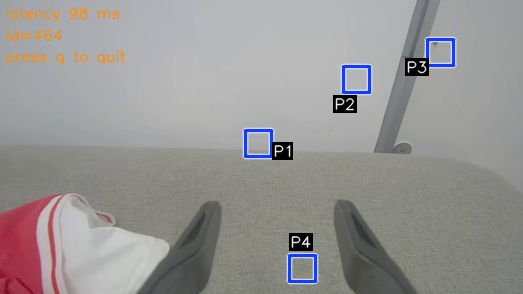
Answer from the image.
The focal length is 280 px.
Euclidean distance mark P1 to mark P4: 37.8 cm
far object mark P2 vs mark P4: mark P2
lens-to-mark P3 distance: 55.1 cm
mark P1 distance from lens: 59.8 cm
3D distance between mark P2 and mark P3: 19.1 cm
